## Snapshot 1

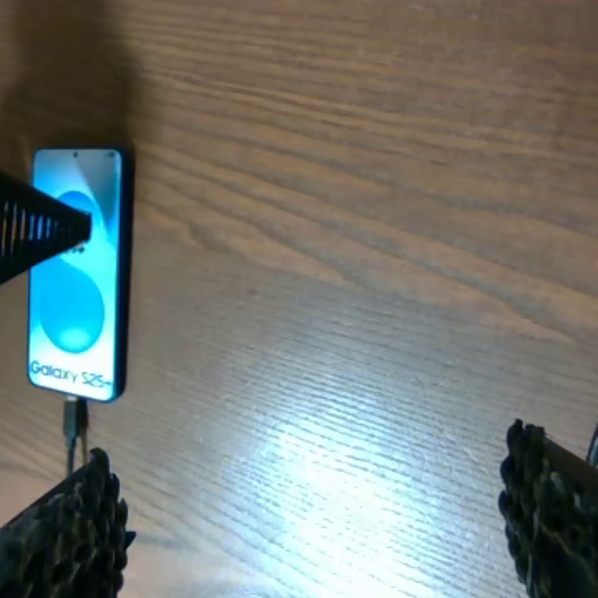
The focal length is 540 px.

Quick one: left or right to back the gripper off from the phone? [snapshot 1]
right
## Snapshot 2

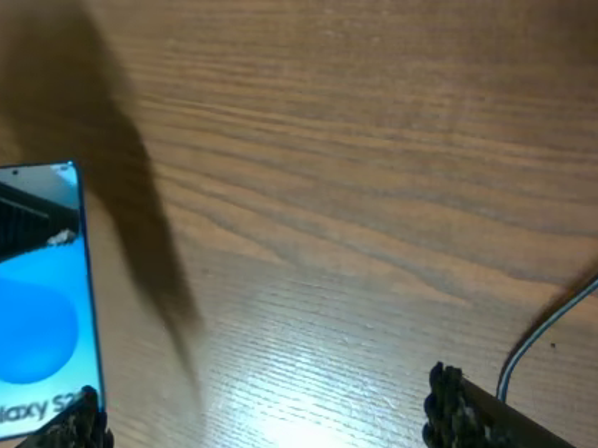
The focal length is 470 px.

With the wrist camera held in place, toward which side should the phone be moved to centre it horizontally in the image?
right
